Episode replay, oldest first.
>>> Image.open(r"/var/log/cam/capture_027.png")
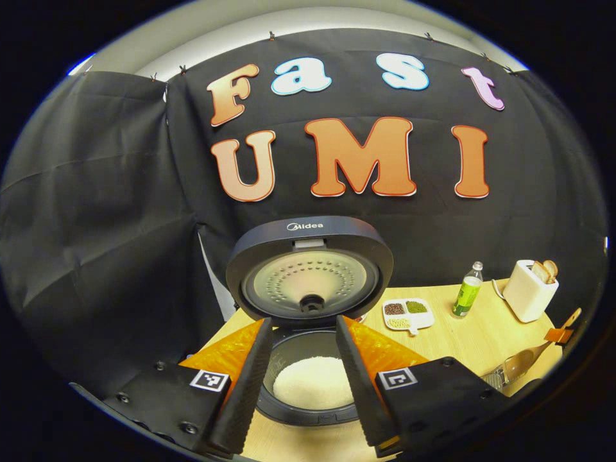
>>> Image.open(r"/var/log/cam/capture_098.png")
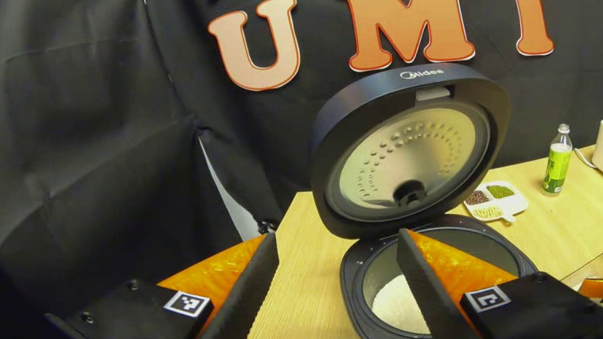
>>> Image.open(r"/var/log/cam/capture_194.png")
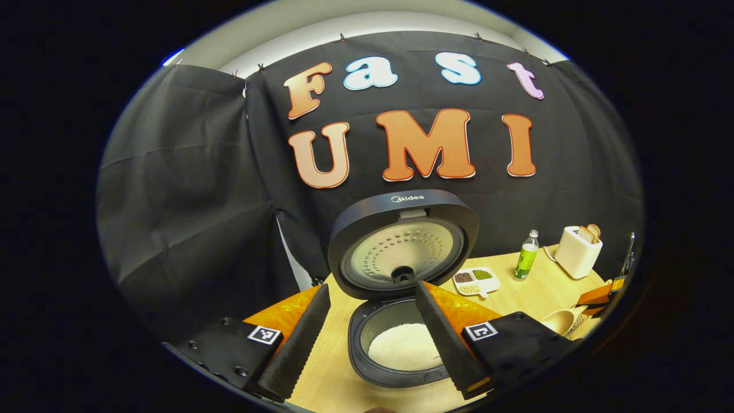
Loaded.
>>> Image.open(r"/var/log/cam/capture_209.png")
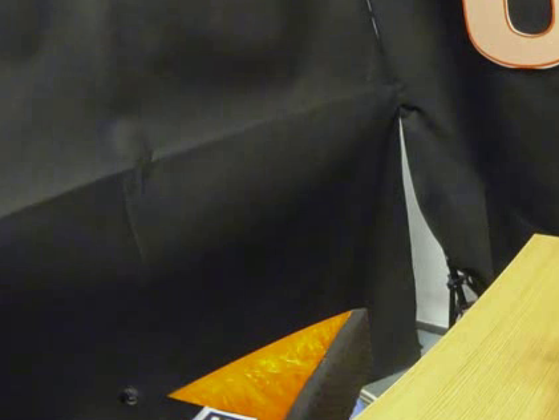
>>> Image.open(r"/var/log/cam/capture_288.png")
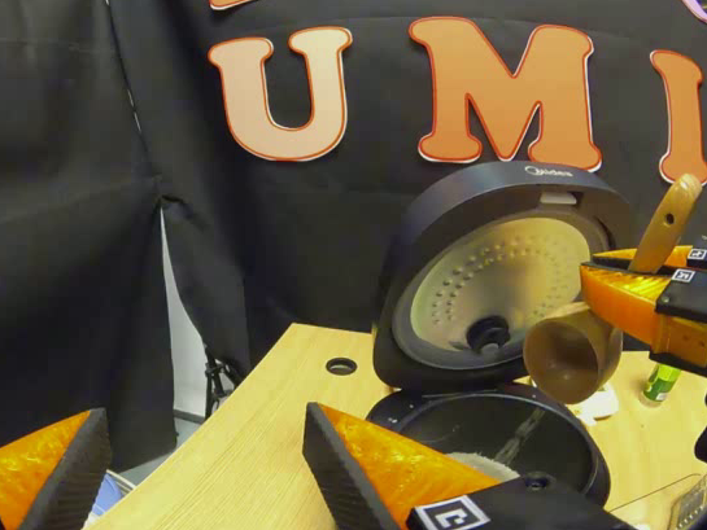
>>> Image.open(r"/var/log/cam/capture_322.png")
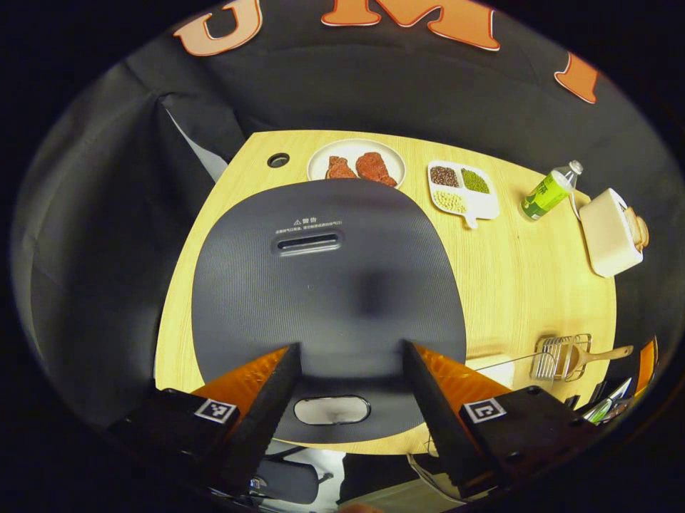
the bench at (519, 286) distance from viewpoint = 327 millimeters
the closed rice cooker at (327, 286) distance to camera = 170 millimeters
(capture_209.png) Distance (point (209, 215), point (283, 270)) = 217 millimeters
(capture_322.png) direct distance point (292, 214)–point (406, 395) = 193 millimeters
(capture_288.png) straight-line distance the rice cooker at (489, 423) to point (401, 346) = 158 millimeters
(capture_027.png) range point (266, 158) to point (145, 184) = 554 millimeters
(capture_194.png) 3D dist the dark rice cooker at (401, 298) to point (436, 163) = 539 millimeters
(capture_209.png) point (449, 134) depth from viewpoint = 1002 millimeters
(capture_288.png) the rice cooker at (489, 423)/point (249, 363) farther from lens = point (249, 363)
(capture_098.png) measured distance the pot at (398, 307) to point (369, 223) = 161 millimeters
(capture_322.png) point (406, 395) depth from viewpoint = 133 millimeters
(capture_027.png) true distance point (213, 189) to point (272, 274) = 837 millimeters
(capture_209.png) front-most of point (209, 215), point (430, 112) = point (209, 215)
